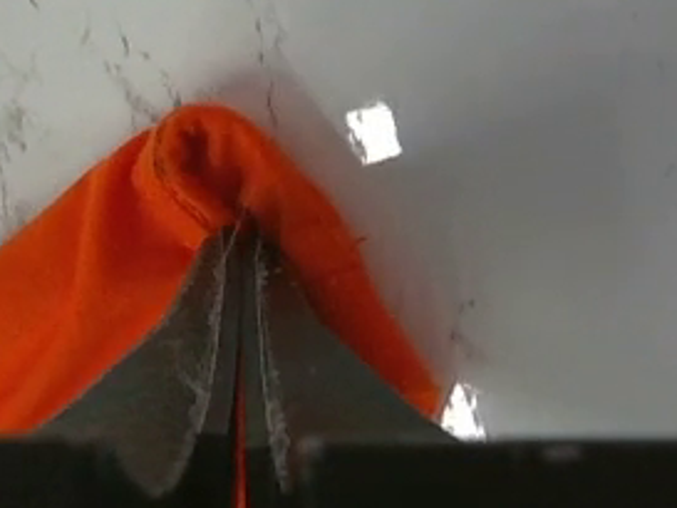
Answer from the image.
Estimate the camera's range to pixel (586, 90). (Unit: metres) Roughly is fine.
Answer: It's 0.13 m away.
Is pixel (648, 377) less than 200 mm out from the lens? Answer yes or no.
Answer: yes
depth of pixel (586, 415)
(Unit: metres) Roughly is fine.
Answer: 0.14 m or so.
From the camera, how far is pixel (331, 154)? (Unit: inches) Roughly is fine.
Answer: Pixel (331, 154) sits about 6 in away.
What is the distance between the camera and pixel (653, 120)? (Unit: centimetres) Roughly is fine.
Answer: I'd say 12 cm.
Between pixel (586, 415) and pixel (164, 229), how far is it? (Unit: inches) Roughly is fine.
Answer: Around 3 in, point to point.
